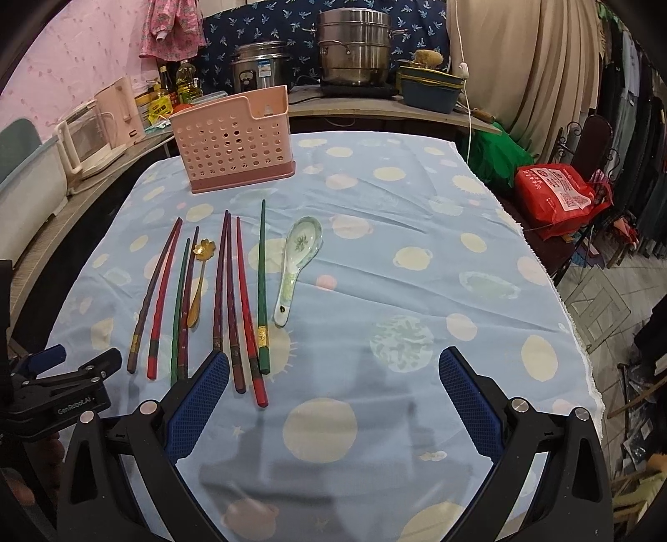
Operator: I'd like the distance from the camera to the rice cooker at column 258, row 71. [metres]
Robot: 0.714 meters
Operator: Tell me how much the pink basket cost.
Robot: I can't tell the basket's price from the photo.
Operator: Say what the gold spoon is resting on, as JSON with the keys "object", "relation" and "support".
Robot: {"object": "gold spoon", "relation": "on", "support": "tablecloth"}
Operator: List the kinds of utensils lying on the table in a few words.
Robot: chopsticks, two spoons
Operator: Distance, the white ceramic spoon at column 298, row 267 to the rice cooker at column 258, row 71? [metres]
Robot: 0.945 meters
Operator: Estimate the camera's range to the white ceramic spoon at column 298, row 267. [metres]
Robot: 0.256 meters
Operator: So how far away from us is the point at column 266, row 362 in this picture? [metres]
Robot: 0.186 meters
